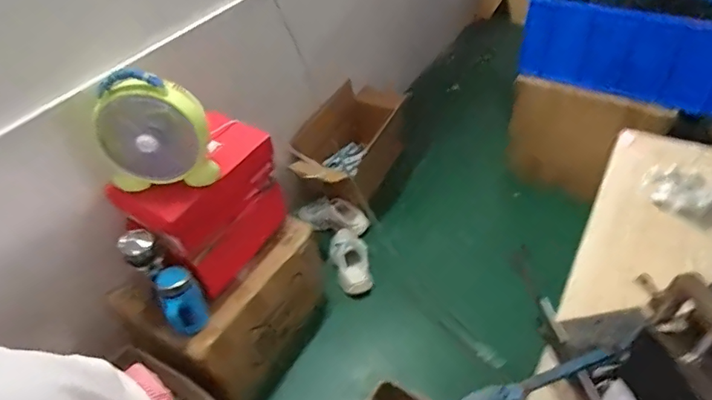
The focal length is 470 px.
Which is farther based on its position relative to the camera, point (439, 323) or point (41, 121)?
point (439, 323)

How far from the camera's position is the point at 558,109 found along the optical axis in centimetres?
141.5

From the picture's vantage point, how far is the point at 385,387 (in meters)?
0.906

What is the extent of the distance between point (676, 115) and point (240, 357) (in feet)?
4.398

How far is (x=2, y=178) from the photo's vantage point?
91.5 cm

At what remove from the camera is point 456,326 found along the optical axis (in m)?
1.331

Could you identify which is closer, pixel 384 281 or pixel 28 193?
pixel 28 193

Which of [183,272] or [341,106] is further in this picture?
[341,106]

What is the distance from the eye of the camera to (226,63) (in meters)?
1.293

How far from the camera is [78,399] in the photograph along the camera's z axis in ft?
0.702

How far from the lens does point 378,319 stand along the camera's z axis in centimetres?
137.3

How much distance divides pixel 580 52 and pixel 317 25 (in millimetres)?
778

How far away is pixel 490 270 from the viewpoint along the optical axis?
1374 mm

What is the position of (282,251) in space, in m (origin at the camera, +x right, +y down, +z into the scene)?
(-0.189, 0.133, 1.214)

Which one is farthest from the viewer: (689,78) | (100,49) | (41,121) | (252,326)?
(100,49)

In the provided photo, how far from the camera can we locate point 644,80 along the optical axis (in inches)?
53.14

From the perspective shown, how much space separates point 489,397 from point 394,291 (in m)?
0.997

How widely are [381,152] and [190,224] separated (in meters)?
0.804

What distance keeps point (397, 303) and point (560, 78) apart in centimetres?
84.4

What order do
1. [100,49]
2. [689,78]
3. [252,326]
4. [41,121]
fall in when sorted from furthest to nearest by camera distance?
[100,49] → [689,78] → [252,326] → [41,121]

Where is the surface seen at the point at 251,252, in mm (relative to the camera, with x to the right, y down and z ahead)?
(-271, 135, 1216)

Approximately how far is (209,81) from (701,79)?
1341mm

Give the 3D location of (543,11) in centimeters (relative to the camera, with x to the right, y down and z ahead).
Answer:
(53.7, -54.1, 134.8)
